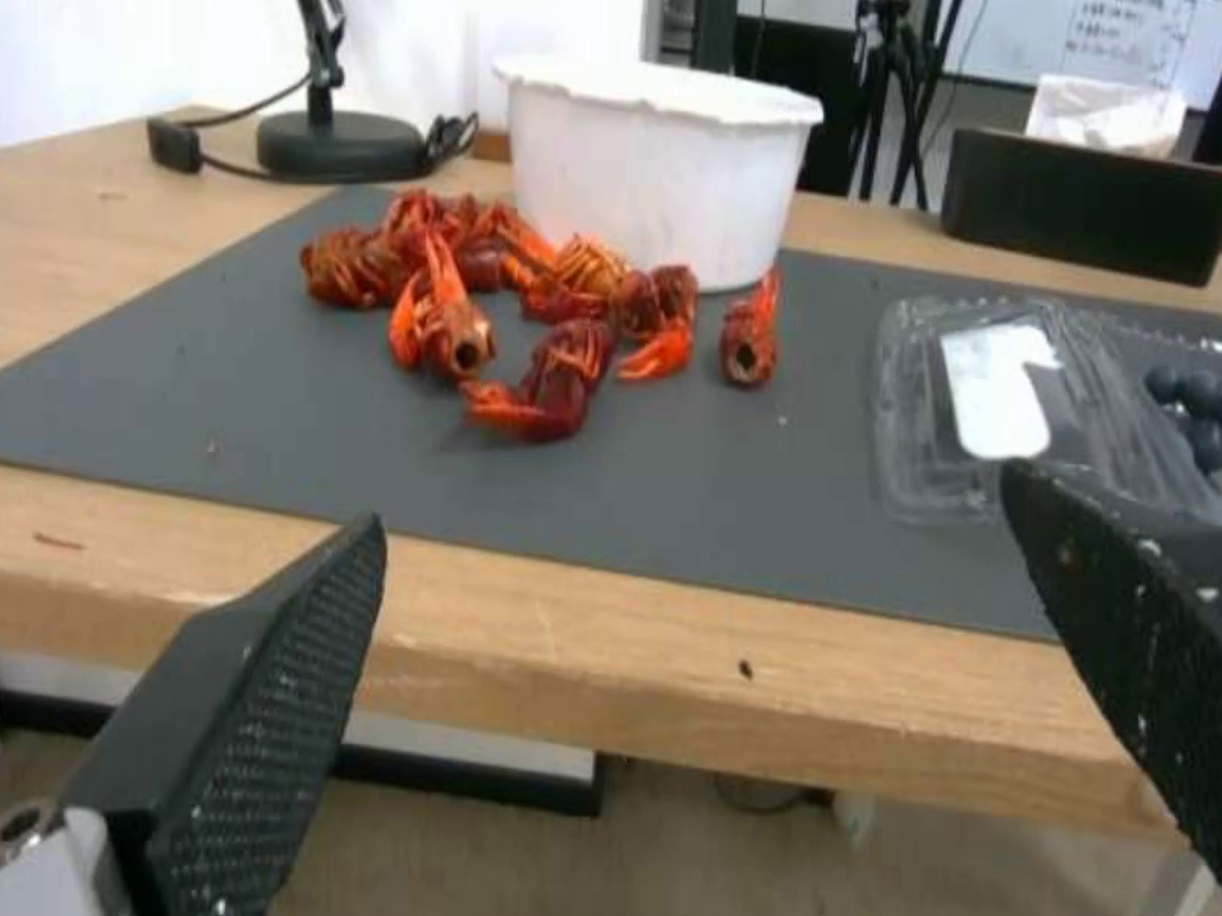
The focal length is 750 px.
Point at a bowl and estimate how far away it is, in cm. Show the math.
Pixel: (658, 174)
Edges: (509, 111), (789, 204)
Size in pixels = sqrt((789 - 509)^2 + (204 - 111)^2) = 295 px
Physical size ≈ 18.6 cm
Depth = focal length * physical size / size in pixels = 750 * 18.6 / 295 = 47.3 cm
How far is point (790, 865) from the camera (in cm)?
110.6
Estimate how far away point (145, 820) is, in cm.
6.5
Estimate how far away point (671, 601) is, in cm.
24.0
